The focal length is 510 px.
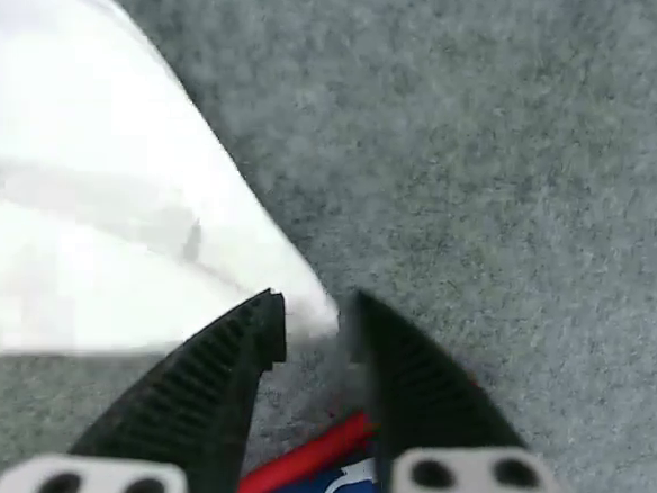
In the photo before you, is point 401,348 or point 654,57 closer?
point 401,348

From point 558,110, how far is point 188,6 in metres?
0.136

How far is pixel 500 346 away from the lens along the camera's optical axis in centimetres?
22.0

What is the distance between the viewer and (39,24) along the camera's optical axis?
143mm

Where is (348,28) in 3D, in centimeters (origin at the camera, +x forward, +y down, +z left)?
(16.7, -7.1, -0.6)

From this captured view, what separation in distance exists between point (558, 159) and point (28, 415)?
8.37 inches

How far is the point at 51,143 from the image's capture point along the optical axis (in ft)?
0.470

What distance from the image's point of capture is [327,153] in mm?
177

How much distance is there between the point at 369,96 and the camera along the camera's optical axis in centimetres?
17.4

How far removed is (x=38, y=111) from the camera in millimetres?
143

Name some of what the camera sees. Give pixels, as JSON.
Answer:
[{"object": "white shirt", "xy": [104, 198]}]

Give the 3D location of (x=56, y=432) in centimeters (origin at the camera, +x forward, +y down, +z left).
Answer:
(17.9, 6.5, 9.5)

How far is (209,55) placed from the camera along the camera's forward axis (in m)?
0.160

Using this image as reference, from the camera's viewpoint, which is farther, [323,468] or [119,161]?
[323,468]

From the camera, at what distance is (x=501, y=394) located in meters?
0.224

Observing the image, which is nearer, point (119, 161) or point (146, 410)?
point (146, 410)

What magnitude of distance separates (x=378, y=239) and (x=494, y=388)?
0.089m
